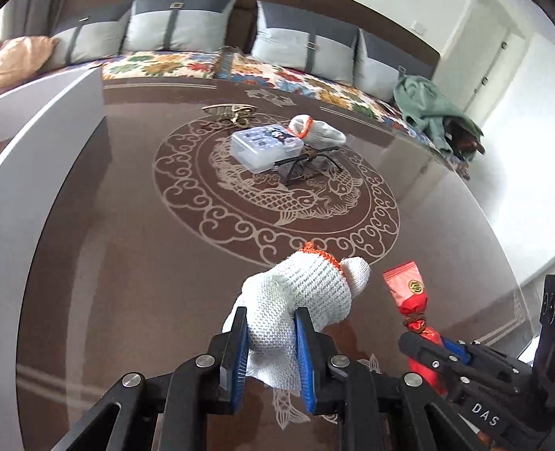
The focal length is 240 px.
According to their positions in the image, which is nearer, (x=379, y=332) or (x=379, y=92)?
(x=379, y=332)

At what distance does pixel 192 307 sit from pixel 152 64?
102.7 cm

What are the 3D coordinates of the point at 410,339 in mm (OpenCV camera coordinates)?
(104, 84, 152)

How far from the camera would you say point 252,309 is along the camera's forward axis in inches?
4.26

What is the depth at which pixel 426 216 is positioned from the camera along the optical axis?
1.277 ft

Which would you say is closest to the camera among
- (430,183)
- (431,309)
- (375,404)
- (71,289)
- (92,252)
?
(375,404)

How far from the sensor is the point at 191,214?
241mm

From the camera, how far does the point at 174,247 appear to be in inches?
8.31

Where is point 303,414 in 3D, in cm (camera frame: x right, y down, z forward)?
(2.2, 14.5, 14.8)

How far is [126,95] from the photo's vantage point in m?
0.390

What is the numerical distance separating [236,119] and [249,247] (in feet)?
0.793

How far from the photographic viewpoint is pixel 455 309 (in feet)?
0.879

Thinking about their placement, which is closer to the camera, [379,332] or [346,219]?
[379,332]

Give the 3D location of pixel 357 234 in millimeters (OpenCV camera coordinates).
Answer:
(99, 10, 293)

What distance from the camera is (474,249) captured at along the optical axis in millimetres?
396

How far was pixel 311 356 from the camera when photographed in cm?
7.4

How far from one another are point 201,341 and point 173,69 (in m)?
0.948

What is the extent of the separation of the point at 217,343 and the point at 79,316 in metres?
0.154

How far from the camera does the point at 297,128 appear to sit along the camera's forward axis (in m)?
0.364

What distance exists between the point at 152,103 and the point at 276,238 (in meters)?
0.365

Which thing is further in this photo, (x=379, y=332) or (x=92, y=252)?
(x=379, y=332)

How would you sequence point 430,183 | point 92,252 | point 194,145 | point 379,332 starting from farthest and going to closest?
point 430,183 > point 194,145 > point 379,332 > point 92,252

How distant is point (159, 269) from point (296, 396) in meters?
0.157
